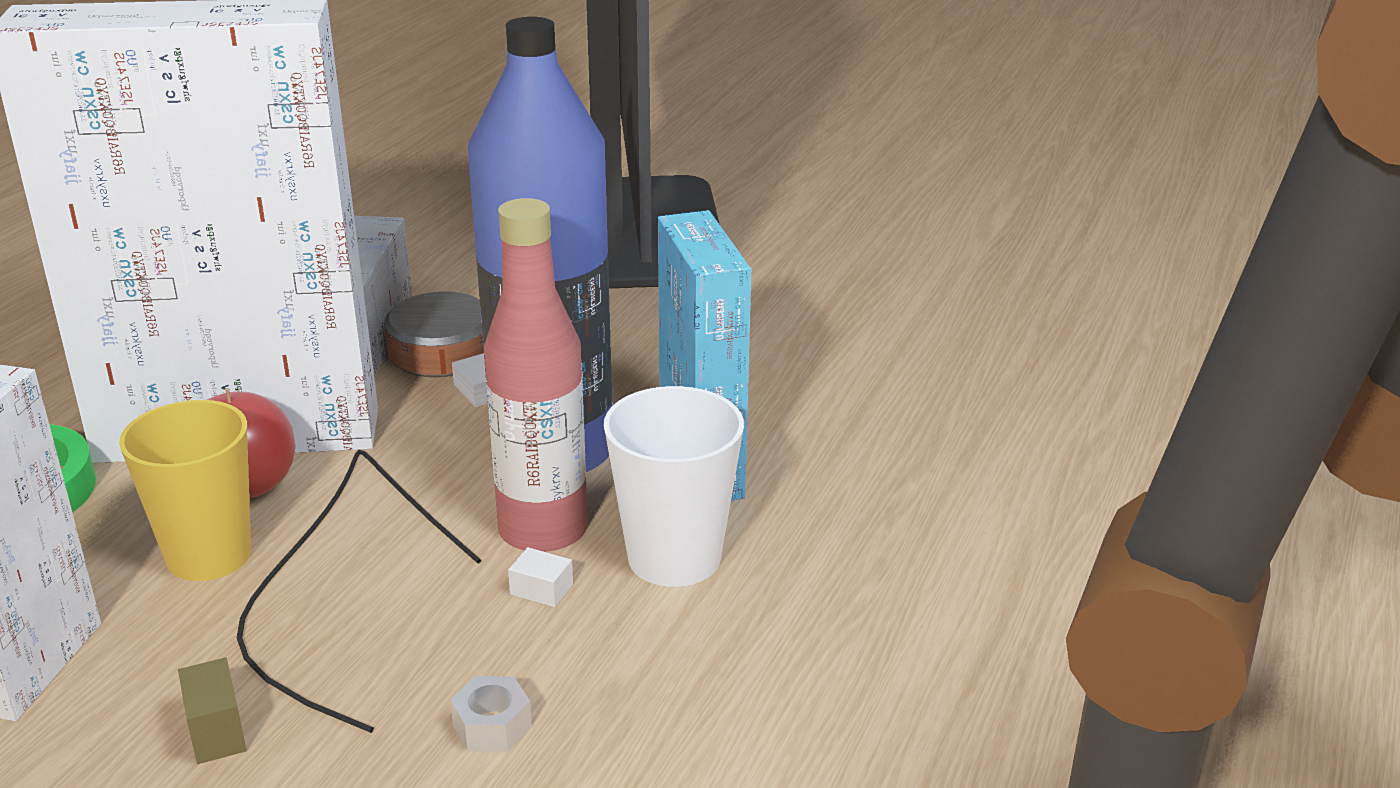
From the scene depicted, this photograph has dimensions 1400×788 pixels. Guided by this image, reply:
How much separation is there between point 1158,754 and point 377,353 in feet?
2.345

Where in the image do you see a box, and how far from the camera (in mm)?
(193,209), 976 mm

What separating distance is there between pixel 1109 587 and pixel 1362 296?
15.8 centimetres

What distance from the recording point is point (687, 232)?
0.985 metres

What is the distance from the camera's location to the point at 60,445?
1.052m

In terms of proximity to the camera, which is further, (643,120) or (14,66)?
(643,120)

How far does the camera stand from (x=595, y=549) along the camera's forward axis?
0.986 metres

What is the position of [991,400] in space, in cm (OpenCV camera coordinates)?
(22.2, 0.5, 114.7)

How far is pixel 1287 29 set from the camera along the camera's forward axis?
1915 millimetres

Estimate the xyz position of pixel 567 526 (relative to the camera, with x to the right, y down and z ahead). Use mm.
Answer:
(-86, 86, 981)

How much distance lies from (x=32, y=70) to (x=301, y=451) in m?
0.313

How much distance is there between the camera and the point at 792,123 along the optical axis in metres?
1.630

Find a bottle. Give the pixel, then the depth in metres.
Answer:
(534, 392), 0.920 metres

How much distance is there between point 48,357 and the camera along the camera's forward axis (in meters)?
1.194

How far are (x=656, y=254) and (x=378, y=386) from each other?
0.297 meters

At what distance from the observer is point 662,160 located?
154.0cm

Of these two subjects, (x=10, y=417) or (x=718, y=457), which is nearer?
(x=10, y=417)

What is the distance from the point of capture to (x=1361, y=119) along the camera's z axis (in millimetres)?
482

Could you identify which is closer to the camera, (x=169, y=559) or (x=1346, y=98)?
(x=1346, y=98)
